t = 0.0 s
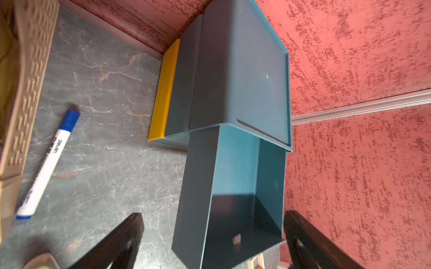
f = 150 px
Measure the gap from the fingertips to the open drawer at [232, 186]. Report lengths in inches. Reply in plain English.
Straight-line range from the fingertips to the open drawer at [232, 186]: 7.1 inches.
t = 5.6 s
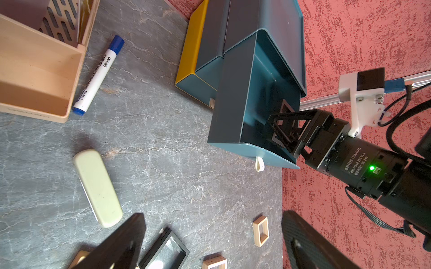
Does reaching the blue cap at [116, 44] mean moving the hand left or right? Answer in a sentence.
Aligning the TCP with the blue cap at [116, 44] requires a shift to the left.
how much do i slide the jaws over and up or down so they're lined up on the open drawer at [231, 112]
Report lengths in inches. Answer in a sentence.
Along its own axes, the gripper should go toward the open drawer at [231, 112] by 0.9 inches to the right and 0.9 inches up.
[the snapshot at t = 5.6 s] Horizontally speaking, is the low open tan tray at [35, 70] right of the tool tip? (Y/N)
N.
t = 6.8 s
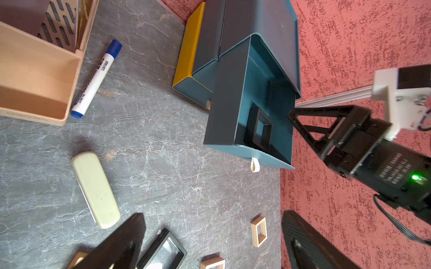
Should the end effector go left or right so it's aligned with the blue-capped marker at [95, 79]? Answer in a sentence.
In the photo, the blue-capped marker at [95, 79] is found to the left of the gripper.
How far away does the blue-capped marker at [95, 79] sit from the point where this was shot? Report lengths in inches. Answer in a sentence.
From the look of it, the blue-capped marker at [95, 79] is 9.5 inches from the camera.
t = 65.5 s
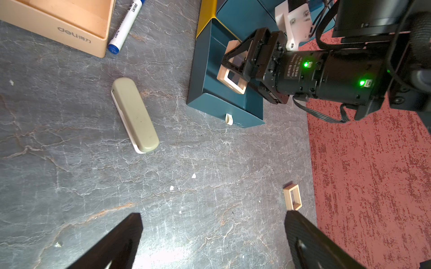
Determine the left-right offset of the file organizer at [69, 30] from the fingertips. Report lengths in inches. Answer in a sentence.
For the fingers to line up with the file organizer at [69, 30], the hand should shift 6.8 inches to the left.
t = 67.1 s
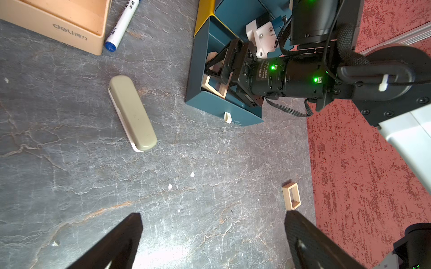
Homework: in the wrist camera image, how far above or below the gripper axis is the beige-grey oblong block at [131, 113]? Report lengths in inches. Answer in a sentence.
In the tool frame, the up-or-down offset from the tool line to the beige-grey oblong block at [131, 113] is 0.6 inches up.
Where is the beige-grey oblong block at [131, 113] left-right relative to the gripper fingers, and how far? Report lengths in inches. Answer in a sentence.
With respect to the gripper tips, the lateral displacement of the beige-grey oblong block at [131, 113] is 4.5 inches to the left.
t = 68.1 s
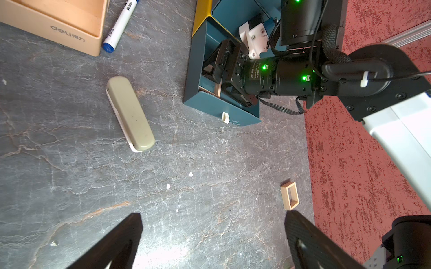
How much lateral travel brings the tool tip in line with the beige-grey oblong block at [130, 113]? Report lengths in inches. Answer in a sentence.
The off-center distance of the beige-grey oblong block at [130, 113] from the gripper centerline is 4.6 inches to the left.
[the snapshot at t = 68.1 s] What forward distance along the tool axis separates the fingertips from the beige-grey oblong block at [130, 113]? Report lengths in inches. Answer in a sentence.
Along the gripper's pointing direction, the beige-grey oblong block at [130, 113] lies ahead of the fingertips by 5.4 inches.
